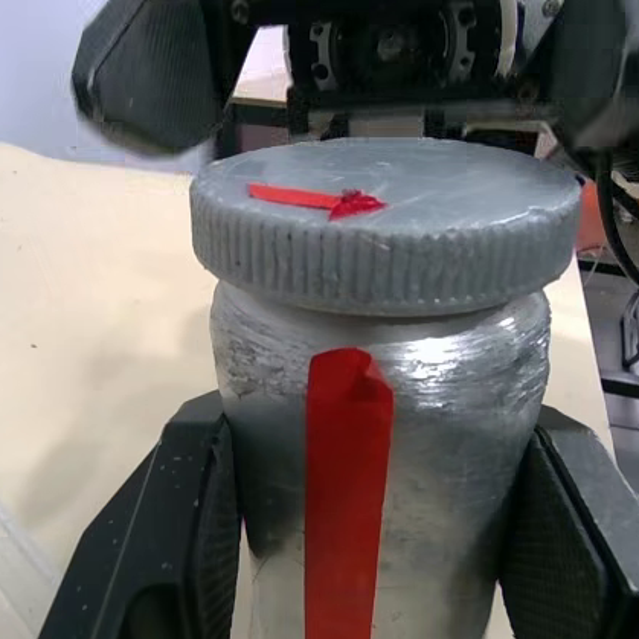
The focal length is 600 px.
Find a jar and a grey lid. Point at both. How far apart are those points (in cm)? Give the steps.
Jar: at (443, 456), depth ≈ 6.7 cm
Grey lid: at (397, 223), depth ≈ 5.9 cm
Gap across the image ≈ 2.5 cm
Depth gap = 6.7 − 5.9 = 0.8 cm
Distance = √(gap across the image² + depth gap²) = √(2.5² + 0.8²) = 2.6 cm
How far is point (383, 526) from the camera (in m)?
0.070
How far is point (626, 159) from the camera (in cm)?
25.6
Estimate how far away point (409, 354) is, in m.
0.063
